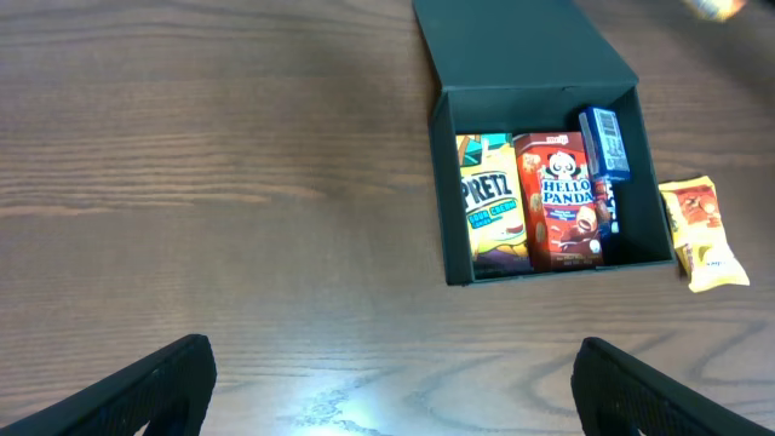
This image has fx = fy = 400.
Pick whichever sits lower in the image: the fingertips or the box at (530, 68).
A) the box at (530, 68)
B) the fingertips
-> B
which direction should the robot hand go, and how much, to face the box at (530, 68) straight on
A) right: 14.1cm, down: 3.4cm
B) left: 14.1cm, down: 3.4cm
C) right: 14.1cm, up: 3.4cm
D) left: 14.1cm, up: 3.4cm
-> C
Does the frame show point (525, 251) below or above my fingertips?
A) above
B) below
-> A
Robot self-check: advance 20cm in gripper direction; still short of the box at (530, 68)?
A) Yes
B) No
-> A
